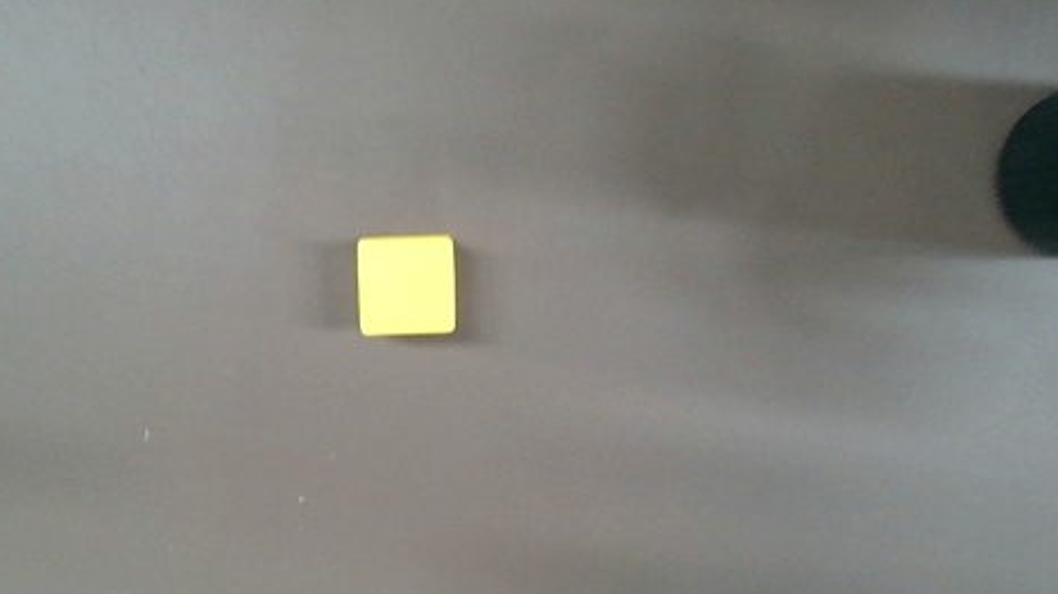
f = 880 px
will need to grip the small bright yellow cube, how wide is it
I need it in cm. Roughly is fine. Leave out the unit.

5

